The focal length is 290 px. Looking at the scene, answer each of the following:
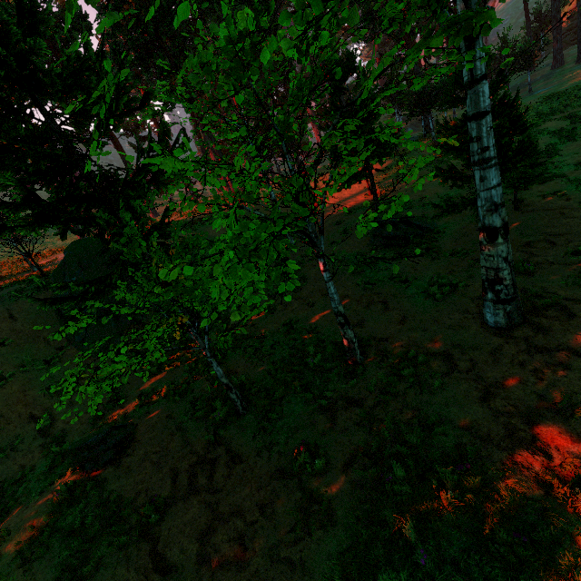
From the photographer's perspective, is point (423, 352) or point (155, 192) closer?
point (155, 192)

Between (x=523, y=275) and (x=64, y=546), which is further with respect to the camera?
(x=523, y=275)

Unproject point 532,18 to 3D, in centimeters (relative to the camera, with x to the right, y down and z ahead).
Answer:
(5361, -6025, 6438)

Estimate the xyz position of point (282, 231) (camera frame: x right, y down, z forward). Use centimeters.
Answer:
(-12, -89, 435)

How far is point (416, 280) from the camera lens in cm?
994

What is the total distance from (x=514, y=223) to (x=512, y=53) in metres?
43.4

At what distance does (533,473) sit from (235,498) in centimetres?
523

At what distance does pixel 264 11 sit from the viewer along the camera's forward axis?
4.41 m

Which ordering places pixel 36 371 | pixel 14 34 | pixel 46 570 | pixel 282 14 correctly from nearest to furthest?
pixel 282 14 → pixel 46 570 → pixel 14 34 → pixel 36 371

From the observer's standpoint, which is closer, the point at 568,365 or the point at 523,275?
the point at 568,365

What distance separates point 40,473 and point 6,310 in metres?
8.60

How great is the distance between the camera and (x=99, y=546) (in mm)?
5668

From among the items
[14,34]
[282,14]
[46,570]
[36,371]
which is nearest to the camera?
[282,14]

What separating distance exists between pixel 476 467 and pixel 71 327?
24.1 feet

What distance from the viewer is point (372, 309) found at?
374 inches

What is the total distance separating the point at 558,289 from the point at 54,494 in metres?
13.3

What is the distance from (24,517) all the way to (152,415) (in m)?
3.23

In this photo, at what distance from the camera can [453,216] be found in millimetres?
14164

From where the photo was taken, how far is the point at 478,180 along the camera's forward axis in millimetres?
5715

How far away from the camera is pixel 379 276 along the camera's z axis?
10766 millimetres

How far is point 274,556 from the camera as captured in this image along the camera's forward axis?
4871 mm

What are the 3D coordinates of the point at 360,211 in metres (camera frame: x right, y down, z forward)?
(4.88, -5.45, 20.16)

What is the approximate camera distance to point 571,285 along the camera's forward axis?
759 cm
